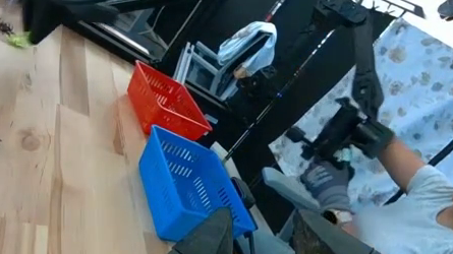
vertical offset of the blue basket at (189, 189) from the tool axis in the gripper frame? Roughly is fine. Down by 5 in
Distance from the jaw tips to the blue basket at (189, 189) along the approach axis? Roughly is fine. About 13 in
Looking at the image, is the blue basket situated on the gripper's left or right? Left
